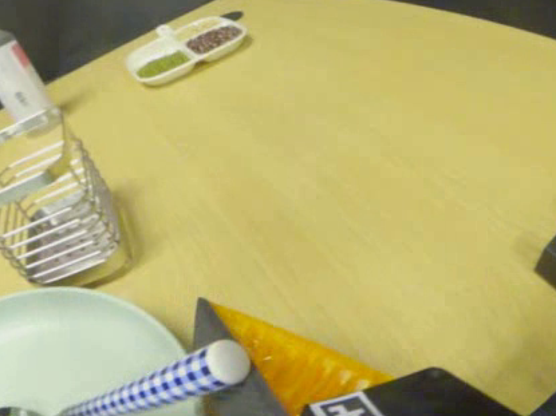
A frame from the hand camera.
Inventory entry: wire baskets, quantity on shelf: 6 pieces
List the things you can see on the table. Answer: Wire basket, pale green plate, checkered-handled utensil, white divided dish, bottle
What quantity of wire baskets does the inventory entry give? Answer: The entry gives 6 pieces.
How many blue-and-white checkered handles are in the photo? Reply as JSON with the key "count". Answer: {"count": 1}
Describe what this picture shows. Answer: A light wooden table holds a metal wire basket, a pale green plate, a utensil with a blue checkered handle, and a white divided dish of what look like beans or grains, with part of an orange and black gripper at the bottom.
Which of the two, the plastic bottle near x=11, y=67 or the little white tray near x=185, y=51, is further from the camera? Tell me briefly. Answer: Probably the little white tray.
